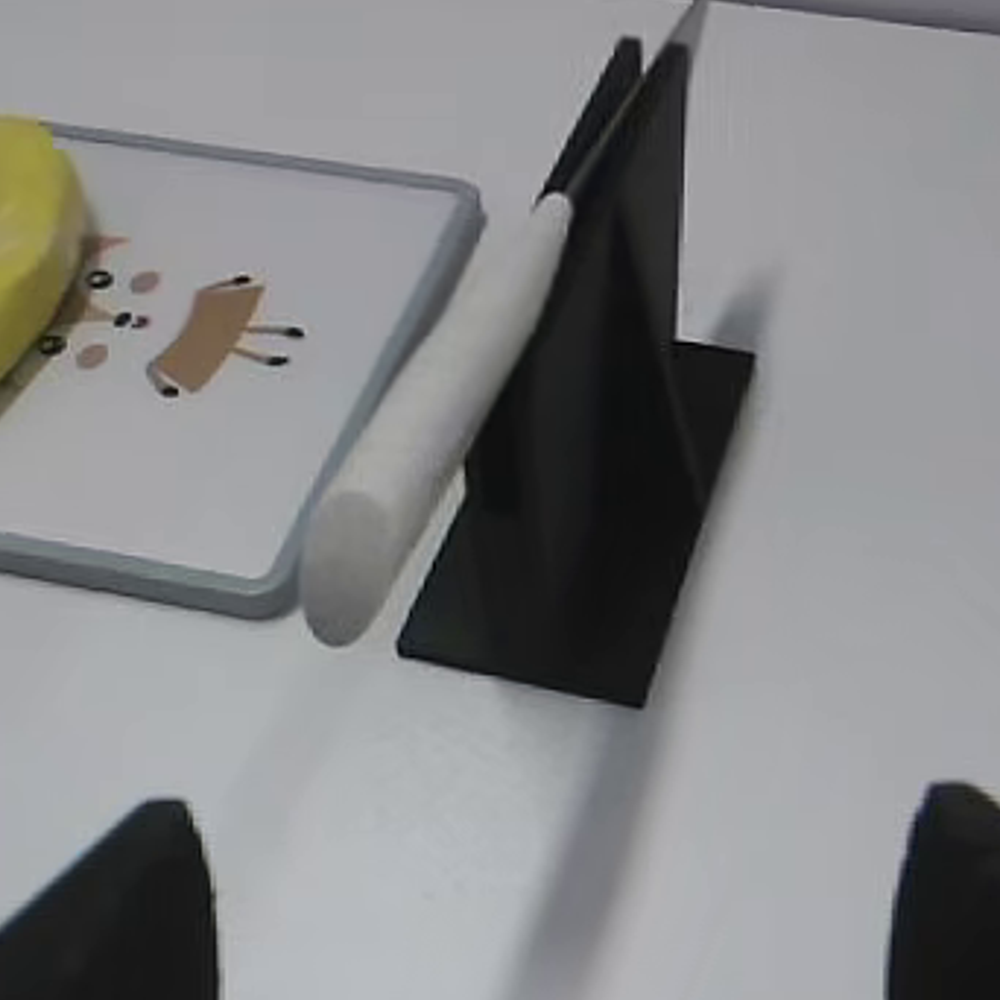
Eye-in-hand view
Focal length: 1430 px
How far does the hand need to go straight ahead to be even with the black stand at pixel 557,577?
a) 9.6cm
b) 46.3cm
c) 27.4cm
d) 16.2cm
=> c
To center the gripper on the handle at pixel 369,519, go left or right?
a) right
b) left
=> b
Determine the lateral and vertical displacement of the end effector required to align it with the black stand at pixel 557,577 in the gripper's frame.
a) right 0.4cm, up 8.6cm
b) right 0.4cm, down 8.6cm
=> b
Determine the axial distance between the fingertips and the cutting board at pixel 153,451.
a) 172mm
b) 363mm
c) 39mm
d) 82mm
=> b
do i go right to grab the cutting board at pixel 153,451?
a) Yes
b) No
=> b
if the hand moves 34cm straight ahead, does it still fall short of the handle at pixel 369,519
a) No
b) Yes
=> a
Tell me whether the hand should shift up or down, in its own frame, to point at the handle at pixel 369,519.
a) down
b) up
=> a
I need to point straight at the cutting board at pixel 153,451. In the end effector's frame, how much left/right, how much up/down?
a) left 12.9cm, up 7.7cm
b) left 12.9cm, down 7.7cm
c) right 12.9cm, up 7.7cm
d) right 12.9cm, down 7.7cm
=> b
